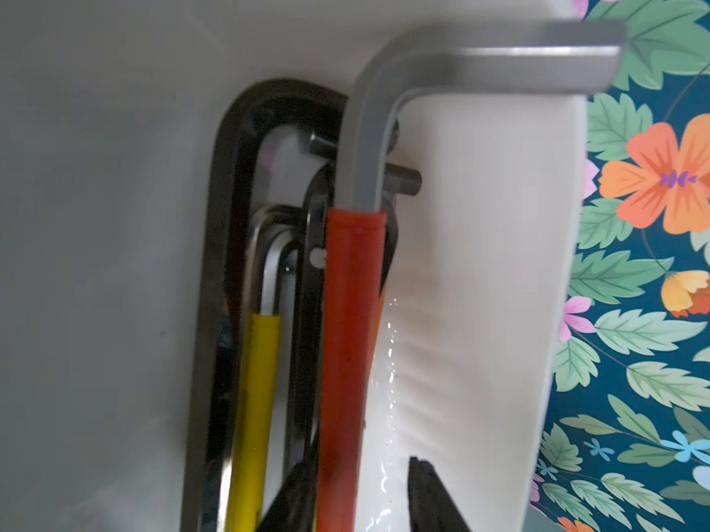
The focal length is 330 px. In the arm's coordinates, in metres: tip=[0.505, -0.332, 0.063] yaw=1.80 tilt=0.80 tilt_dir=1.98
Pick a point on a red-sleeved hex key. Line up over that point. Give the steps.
Red-sleeved hex key: pixel (350, 328)
Spot straight below the gripper: (369, 476)
Error right in the image ≈ -0.003 m
Error up in the image ≈ 0.044 m
Image right, in the arm's axes = (cos(yaw), sin(yaw)) = (cos(1.80), sin(1.80)) = (-0.227, 0.974)
Image up, in the arm's axes = (-sin(yaw), cos(yaw)) = (-0.974, -0.227)
Move = error right · image right + error up · image up = -0.003 · (-0.227, 0.974) + 0.044 · (-0.974, -0.227) = (-0.042, -0.013) m
Goal = tip + move = (0.505, -0.332) + (-0.042, -0.013) = (0.463, -0.345) m
Distance to move = √((-0.042)² + (-0.013)²) = 0.044 m
Lined up already (within 0.02 m)? 0.044 ≥ 0.02, so no
